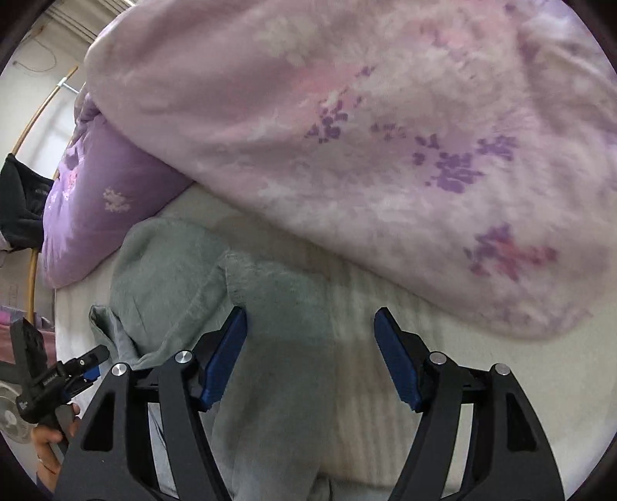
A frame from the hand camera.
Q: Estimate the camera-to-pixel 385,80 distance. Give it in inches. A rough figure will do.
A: The depth of pixel 385,80 is 3 inches.
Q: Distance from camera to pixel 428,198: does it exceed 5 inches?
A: No
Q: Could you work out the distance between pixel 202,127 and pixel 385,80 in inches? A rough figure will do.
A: The distance from pixel 202,127 to pixel 385,80 is 4 inches.
